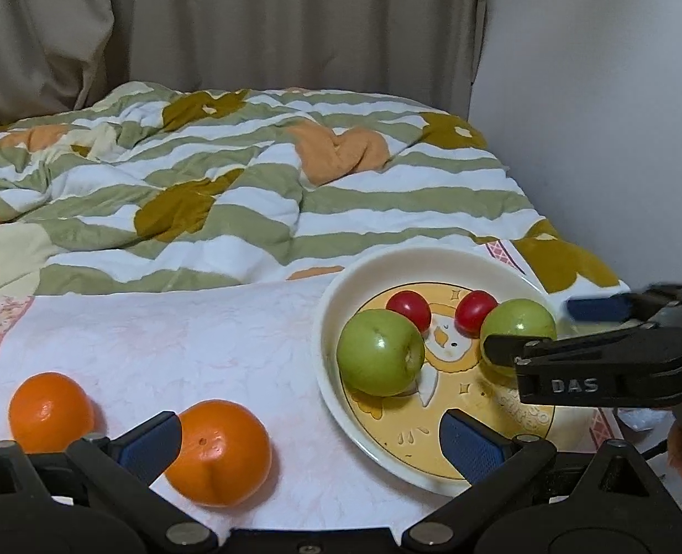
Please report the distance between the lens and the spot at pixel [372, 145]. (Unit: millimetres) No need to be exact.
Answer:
~850 millimetres
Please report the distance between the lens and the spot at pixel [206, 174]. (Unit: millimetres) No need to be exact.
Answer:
~752 millimetres
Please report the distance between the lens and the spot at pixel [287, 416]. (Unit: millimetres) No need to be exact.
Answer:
~245 millimetres
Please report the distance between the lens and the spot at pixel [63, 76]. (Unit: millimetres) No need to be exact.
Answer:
~944 millimetres
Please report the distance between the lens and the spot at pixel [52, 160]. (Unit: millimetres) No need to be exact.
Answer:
~715 millimetres
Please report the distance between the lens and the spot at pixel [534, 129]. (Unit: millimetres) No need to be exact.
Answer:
~959 millimetres
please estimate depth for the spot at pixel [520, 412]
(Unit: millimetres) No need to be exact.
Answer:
~255 millimetres
